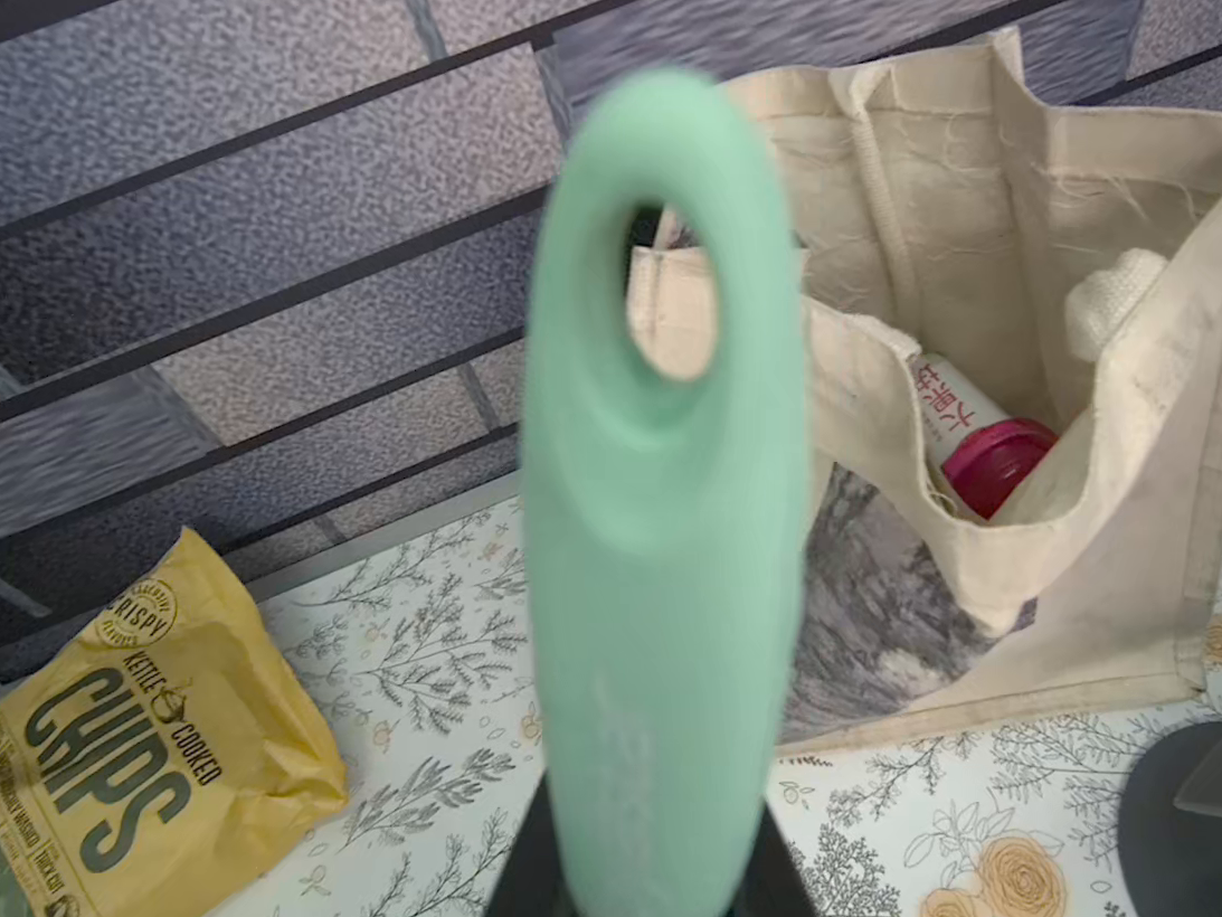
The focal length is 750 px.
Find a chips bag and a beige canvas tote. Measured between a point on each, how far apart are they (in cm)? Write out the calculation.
Chips bag: at (0, 878), depth ≈ 38.6 cm
Beige canvas tote: at (969, 198), depth ≈ 38.6 cm
Gap across the image ≈ 59.5 cm
Depth gap = 38.6 - 38.6 = 0.0 cm
Distance = √(gap across the image² + depth gap²) = √(59.5² + 0.0²) = 59.5 cm
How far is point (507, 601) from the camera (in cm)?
52.7
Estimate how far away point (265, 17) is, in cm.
35.9
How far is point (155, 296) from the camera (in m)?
0.430
